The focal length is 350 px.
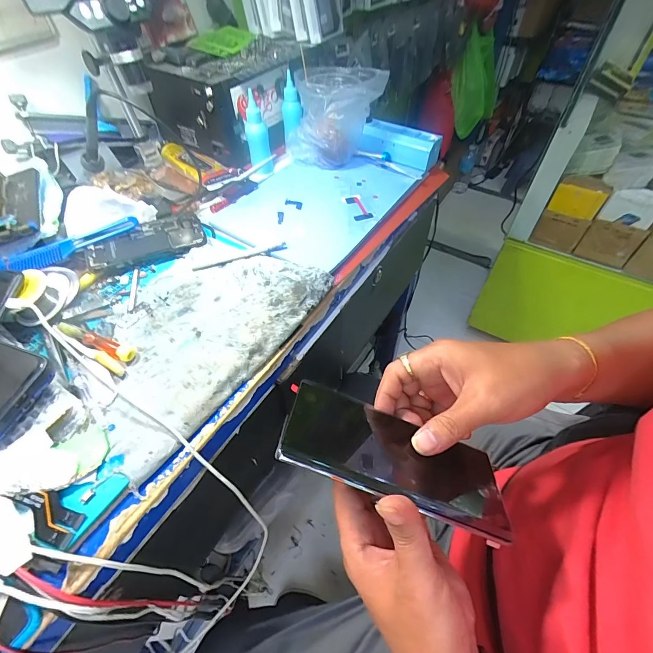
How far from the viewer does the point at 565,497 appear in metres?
0.289

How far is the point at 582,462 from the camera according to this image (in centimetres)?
30.9

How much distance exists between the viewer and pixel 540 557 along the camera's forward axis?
0.267 meters

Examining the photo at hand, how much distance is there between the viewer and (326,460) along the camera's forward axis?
220 mm

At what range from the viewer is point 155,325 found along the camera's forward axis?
0.391 m

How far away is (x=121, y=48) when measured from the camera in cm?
46.6

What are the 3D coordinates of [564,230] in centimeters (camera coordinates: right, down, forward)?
(64.4, -25.9, 93.3)

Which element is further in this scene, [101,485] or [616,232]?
[616,232]

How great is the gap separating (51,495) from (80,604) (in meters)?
0.083

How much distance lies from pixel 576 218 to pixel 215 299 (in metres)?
0.961

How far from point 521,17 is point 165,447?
9.516 ft

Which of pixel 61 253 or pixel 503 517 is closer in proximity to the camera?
pixel 503 517

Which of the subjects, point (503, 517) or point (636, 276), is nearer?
point (503, 517)

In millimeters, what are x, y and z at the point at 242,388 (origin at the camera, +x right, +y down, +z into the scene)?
(-84, 62, 348)

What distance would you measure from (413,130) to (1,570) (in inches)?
28.54

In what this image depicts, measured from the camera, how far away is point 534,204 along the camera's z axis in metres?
0.924

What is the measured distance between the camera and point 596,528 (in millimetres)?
250

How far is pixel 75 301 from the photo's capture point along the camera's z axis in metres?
0.400

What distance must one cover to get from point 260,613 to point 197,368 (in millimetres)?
401

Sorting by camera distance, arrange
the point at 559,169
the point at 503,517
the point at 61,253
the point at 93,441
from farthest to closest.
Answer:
the point at 559,169, the point at 61,253, the point at 93,441, the point at 503,517

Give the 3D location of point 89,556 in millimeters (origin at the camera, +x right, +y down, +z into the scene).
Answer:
(-180, 175, 263)

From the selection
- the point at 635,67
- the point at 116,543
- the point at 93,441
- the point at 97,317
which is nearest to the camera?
the point at 116,543

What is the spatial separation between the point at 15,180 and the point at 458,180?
2.089 metres
